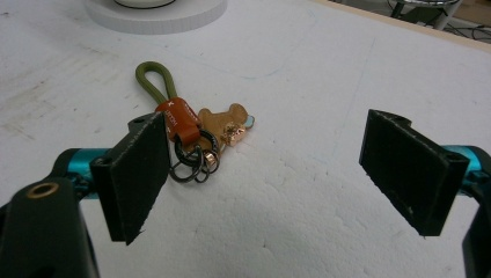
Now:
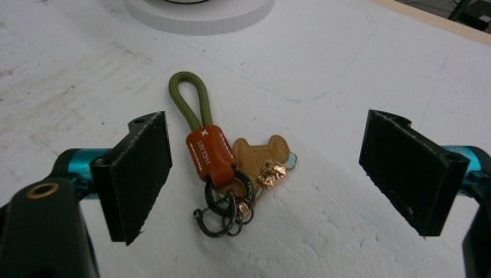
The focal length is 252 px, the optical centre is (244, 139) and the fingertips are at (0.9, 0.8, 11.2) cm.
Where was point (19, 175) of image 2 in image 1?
out of view
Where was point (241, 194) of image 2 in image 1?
[207, 148]
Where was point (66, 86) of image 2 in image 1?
[35, 82]
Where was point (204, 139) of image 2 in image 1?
[170, 108]
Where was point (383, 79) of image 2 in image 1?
[324, 57]
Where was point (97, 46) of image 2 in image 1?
[64, 49]
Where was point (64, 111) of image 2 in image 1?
[35, 103]
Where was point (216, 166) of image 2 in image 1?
[183, 127]
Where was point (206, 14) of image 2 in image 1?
[166, 15]
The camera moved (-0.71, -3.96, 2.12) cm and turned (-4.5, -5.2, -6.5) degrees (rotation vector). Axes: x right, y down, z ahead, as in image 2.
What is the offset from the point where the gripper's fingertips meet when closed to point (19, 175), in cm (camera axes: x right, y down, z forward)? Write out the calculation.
In image 1: out of view, so can't triangulate
Depth by eye ≈ 14.8 cm
Right of the camera ≈ -13.4 cm
Down from the camera ≈ 2.1 cm
Offset = (right, down, depth) - fingertips = (-13.4, 2.1, 14.8) - (0.9, 0.8, 11.2) = (-14.3, 1.3, 3.6) cm
Would closing now pinch that exact spot? no
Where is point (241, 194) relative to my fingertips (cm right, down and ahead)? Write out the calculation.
In image 1: (207, 148)
Lens distortion: small
Without the rotation = (207, 148) rotated by (4.5, 5.2, 6.5) degrees = (230, 125)
Shift in y = 125 - 194 = -69 px
Pixels from centre = 125 - 139 = -14 px
Depth = (focal length · move down - pixels from centre · move ahead) / shift = (252 · (-3.96) - (-14) · 2.12) / (-69) = (-997.92 - (-29.68)) / (-69) = -968.24 / (-69) = 14.0 cm
Right of the camera = (x - centre x) · depth / focal length = (241 - 244) · 14.0 / 252 = -0.2 cm
Down from the camera = (y - centre y) · depth / focal length = (194 - 139) · 14.0 / 252 = 3.1 cm
Offset = (right, down, depth) - fingertips = (-0.2, 3.1, 14.0) - (0.9, 0.8, 11.2) = (-1.1, 2.3, 2.8) cm
Would closing now pinch that exact spot? no
